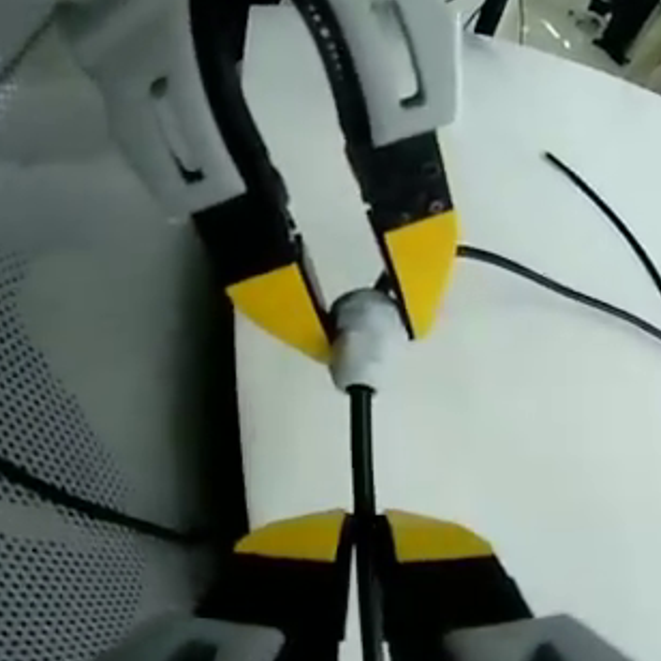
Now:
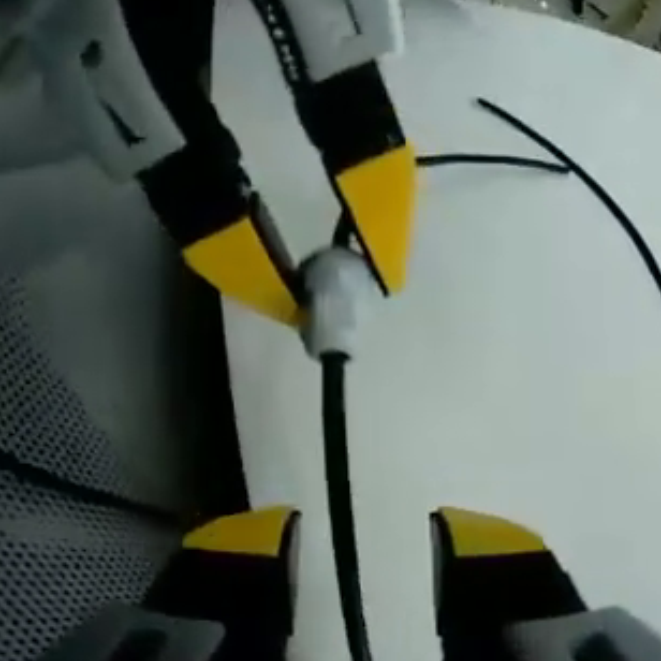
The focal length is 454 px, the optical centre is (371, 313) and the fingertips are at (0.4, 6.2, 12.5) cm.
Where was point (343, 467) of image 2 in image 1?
[369, 493]
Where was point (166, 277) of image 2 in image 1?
[188, 293]
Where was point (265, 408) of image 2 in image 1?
[274, 429]
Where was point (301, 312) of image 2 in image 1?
[331, 347]
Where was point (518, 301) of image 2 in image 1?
[537, 350]
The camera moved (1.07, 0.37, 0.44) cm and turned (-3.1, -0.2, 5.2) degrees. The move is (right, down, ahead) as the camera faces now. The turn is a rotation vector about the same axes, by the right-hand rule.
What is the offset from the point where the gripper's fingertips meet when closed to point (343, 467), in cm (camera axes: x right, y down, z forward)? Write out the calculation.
Same point in image 1: (369, 493)
Lens distortion: small
Without the rotation = (369, 493) rotated by (3.1, 0.2, -5.2) degrees = (386, 465)
Disparity in x = 386 − 343 = 43 px
Pixels from centre = 386 − 371 = 15 px
Depth = (focal length × move right − pixels from centre × move ahead) / disparity = (454 × 1.07 − 15 × 0.44) / 43 = (485.78 − 6.6) / 43 = 479.18 / 43 = 11.1 cm
Right of the camera ≈ -0.7 cm
Down from the camera ≈ 4.0 cm
From the fingertips = (right, down, depth) − fingertips = (-0.7, 4.0, 11.1) − (0.4, 6.2, 12.5) = (-1.1, -2.2, -1.4) cm
Between the fingers? no
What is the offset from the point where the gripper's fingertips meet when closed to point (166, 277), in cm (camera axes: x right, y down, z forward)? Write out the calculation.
Same point in image 1: (188, 293)
Lens distortion: too large to triangulate
Depth ≈ 24.2 cm
Right of the camera ≈ -11.8 cm
Down from the camera ≈ -2.0 cm
From the fingertips = (right, down, depth) − fingertips = (-11.8, -2.0, 24.2) − (0.4, 6.2, 12.5) = (-12.2, -8.2, 11.7) cm
Between the fingers? no
